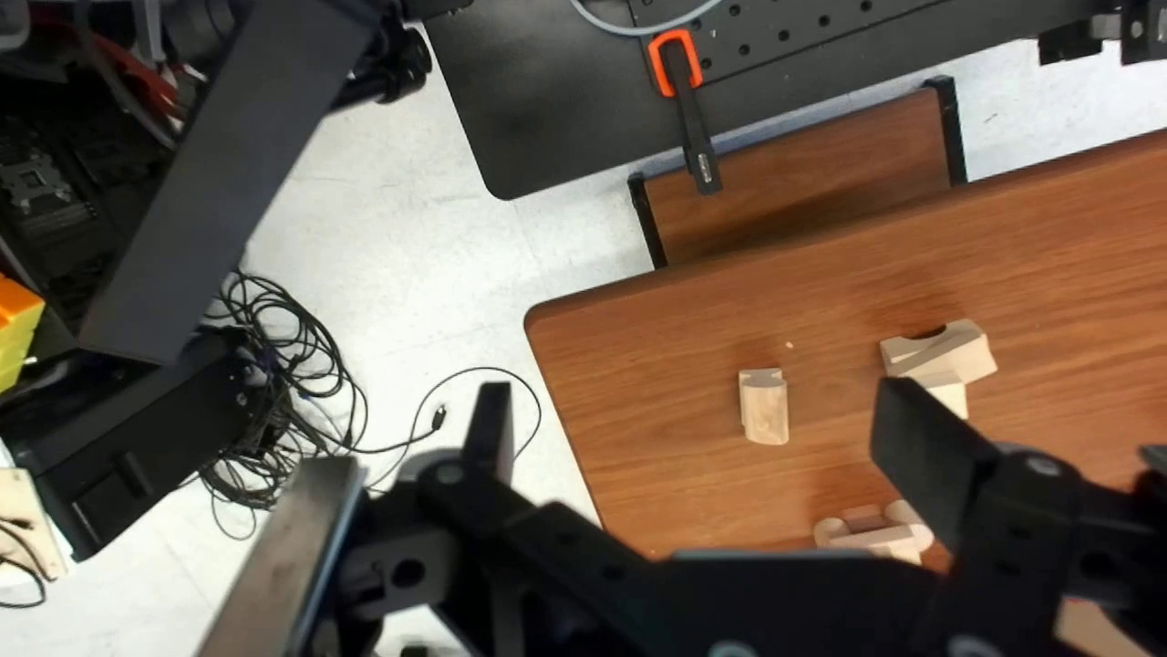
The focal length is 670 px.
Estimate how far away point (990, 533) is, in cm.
9.2
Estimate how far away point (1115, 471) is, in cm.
53.4
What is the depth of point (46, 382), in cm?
121.6
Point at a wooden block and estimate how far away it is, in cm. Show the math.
Pixel: (759, 381)
Edge pixels: (761, 369), (765, 443)
Apparent span = sqrt((765 - 761)^2 + (443 - 369)^2) = 74 px
True span ≈ 5.7 cm
Depth = focal length * true span / apparent span = 670 * 5.7 / 74 = 51.6 cm
